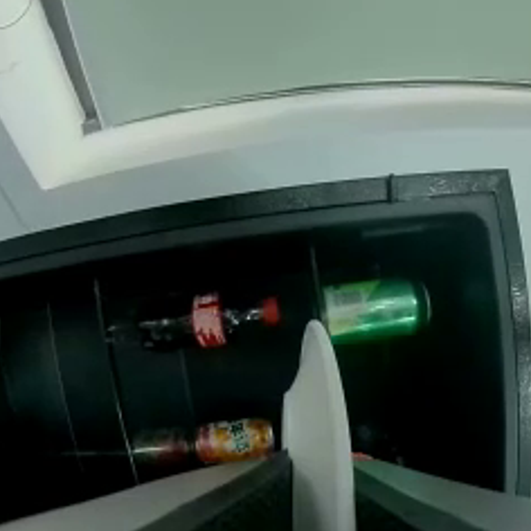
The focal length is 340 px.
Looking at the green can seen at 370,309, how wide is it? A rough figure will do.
6 cm
